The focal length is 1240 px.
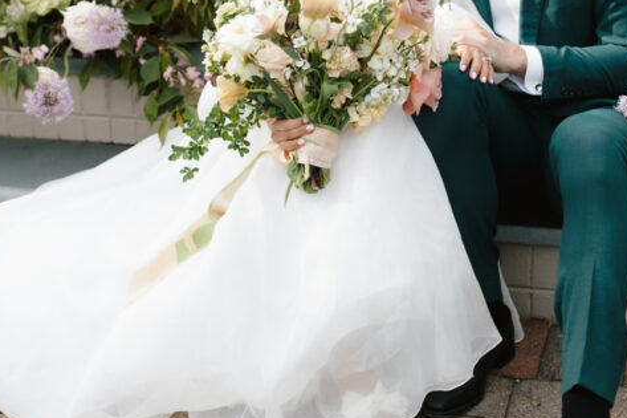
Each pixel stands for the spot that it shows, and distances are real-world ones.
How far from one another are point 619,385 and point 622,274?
14.8 inches

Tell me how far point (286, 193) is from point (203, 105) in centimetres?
43

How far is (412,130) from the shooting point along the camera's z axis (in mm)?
2717

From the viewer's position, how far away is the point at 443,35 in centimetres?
271

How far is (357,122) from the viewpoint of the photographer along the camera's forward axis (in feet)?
8.72

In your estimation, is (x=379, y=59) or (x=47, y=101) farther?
(x=47, y=101)

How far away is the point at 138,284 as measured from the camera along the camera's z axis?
290cm

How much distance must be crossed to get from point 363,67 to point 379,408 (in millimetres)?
724

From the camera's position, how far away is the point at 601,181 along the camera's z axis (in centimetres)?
253

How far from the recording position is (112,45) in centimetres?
339

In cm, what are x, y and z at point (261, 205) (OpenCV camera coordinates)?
(-11, -1, 271)

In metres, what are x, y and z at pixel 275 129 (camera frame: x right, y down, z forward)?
(-0.08, -0.17, 2.66)

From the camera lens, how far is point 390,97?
8.63 feet

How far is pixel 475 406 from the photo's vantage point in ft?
9.02

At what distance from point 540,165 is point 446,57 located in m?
0.41

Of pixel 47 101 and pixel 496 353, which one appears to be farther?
pixel 47 101

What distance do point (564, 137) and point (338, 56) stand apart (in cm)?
52

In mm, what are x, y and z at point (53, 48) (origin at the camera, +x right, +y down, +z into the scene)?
(-742, -461, 3571)

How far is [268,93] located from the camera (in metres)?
2.66

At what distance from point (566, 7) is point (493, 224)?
0.56 m
